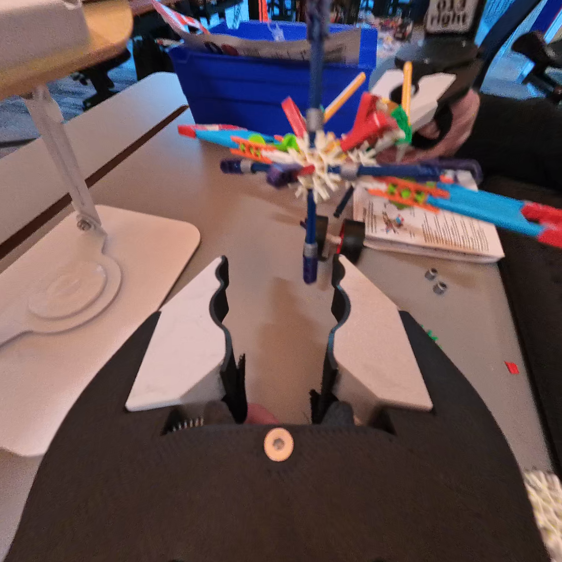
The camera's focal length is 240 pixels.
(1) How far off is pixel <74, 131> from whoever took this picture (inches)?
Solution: 15.9 in
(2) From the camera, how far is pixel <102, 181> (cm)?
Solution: 32.5 cm
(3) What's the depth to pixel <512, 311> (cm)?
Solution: 21.6 cm
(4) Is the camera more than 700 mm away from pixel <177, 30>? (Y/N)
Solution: N
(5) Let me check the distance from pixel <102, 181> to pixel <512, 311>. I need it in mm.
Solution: 499 mm
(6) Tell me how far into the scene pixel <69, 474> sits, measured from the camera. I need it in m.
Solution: 0.048 m
